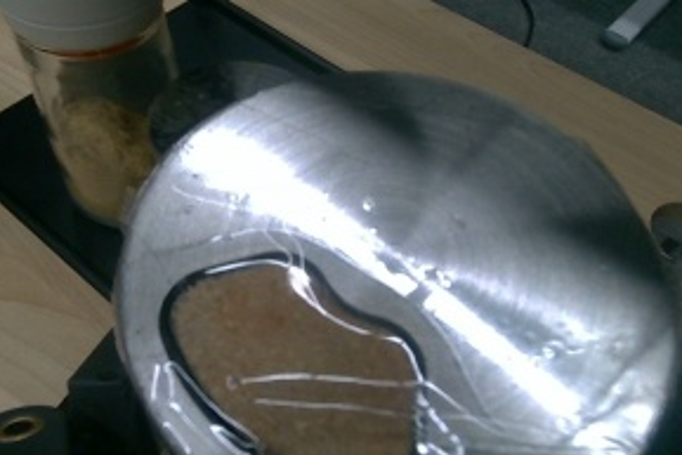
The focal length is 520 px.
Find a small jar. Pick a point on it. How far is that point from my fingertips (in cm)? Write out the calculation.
Where the fingertips would meet: pixel (337, 313), depth ≈ 11.2 cm
Small jar: pixel (93, 41), depth ≈ 16.6 cm
Ahead = object depth - fingertip depth = 16.6 - 11.2 = 5.4 cm
Right of the fingertips ≈ -7.5 cm
Down from the fingertips ≈ -8.5 cm
Straight-line distance = √(ahead² + right² + down²) = √(5.4² + (-7.5)² + (-8.5)²) = 12.6 cm
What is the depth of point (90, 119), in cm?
19.7
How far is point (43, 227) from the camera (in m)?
0.251
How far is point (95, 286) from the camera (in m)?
0.239
